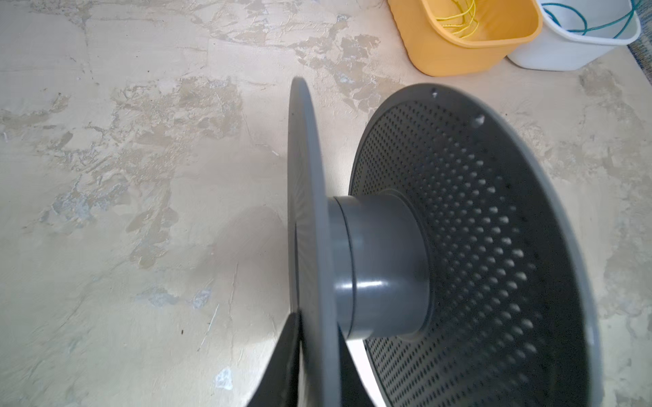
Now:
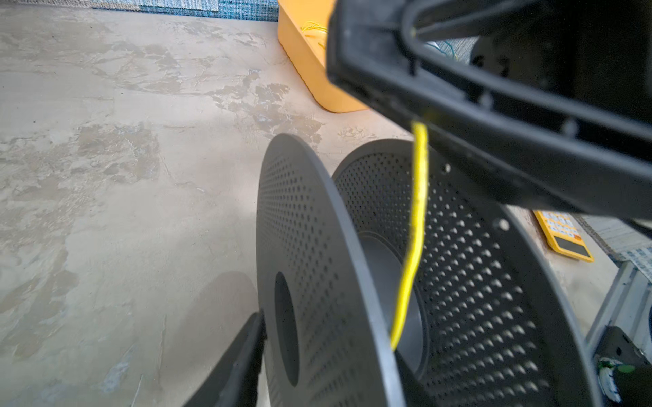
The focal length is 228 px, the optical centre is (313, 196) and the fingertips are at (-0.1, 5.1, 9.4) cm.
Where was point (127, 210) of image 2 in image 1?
[214, 164]
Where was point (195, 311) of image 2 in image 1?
[259, 264]
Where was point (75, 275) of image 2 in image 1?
[176, 213]
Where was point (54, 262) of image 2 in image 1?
[162, 199]
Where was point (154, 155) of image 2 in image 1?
[237, 113]
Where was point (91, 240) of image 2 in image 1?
[187, 186]
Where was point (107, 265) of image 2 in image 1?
[198, 209]
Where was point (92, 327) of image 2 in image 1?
[186, 258]
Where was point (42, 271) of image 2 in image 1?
[155, 205]
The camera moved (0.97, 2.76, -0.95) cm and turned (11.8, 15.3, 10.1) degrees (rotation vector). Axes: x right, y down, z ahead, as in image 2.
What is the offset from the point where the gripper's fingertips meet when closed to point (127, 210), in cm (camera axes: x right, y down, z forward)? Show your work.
Same point in image 1: (214, 164)
Lens distortion: small, but non-square pixels can throw off triangulation
Depth ≈ 22.8 cm
Right of the camera = (x - centre x) × depth / focal length = (127 - 313) × 22.8 / 228 = -18.6 cm
Down from the camera = (y - centre y) × depth / focal length = (210 - 196) × 22.8 / 228 = 1.4 cm
Offset = (right, down, depth) - fingertips = (-18.6, 1.4, 22.8) - (-0.1, 5.1, 9.4) = (-18.5, -3.7, 13.4) cm
Between the fingers? no
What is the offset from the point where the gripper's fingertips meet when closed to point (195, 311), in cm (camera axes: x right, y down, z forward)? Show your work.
Same point in image 1: (259, 264)
Lens distortion: small
Corrected for the turn = (259, 264) rotated by (-11.8, -15.3, -10.1) degrees = (200, 347)
Shift in y = 347 - 311 = 36 px
Pixels from centre = 347 - 196 = 151 px
Depth = (focal length × move down - pixels from centre × move ahead) / shift = (228 × 2.76 - 151 × (-0.95)) / 36 = (629.28 - (-143.45)) / 36 = 772.73 / 36 = 21.5 cm
Right of the camera ≈ -11.1 cm
Down from the camera ≈ 10.1 cm
Offset = (right, down, depth) - fingertips = (-11.1, 10.1, 21.5) - (-0.1, 5.1, 9.4) = (-11.0, 5.0, 12.1) cm
Between the fingers? no
